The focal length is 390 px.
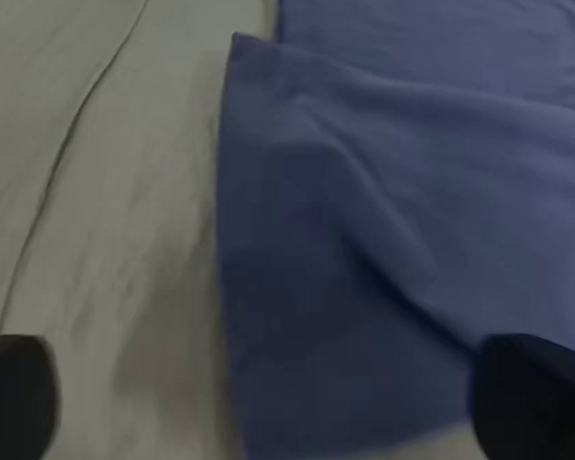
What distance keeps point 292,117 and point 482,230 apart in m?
0.10

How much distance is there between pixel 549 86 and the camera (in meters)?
0.21

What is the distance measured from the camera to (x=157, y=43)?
0.16 meters

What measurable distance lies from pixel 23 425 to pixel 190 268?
74mm

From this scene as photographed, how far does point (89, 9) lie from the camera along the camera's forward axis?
157 mm

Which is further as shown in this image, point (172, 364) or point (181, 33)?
point (181, 33)

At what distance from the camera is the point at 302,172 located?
14.5 centimetres

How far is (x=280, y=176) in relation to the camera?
0.471ft

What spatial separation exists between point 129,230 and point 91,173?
27 mm

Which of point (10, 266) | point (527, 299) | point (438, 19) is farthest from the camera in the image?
point (438, 19)

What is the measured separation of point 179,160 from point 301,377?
0.09m

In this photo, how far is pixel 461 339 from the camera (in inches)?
5.41

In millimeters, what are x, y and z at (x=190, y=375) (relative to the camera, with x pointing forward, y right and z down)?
(118, -30, 47)

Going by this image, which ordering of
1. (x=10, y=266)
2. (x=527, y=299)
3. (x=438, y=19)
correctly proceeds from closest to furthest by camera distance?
(x=10, y=266) < (x=527, y=299) < (x=438, y=19)

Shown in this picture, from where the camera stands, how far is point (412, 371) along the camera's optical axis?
13.1 centimetres

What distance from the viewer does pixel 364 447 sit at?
4.71 inches

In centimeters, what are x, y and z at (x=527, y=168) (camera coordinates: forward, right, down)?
(17.4, 12.2, -2.6)

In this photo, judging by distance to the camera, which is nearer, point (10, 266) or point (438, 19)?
point (10, 266)

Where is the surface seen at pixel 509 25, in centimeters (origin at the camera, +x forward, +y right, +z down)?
(22.3, 16.2, -13.7)

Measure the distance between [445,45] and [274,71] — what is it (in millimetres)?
111

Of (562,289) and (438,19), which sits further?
(438,19)

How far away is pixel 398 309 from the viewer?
0.453 ft

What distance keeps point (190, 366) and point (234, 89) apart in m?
0.11
